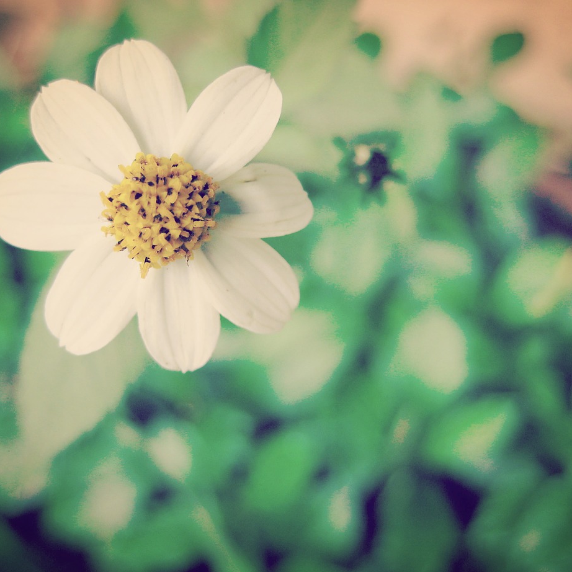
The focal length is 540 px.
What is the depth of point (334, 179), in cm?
5.5
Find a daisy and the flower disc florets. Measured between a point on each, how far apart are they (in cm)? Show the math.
Daisy: at (156, 207), depth ≈ 4.7 cm
Flower disc florets: at (159, 210), depth ≈ 4.7 cm
Gap in the image plane ≈ 0.0 cm
Depth gap = 4.7 - 4.7 = 0.0 cm
Total distance = √(gap in the image plane² + depth gap²) = √(0.0² + 0.0²) = 0.0 cm
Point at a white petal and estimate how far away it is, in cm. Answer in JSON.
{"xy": [46, 206], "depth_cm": 5.0}
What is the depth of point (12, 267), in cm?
5.7
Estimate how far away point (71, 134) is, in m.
0.049
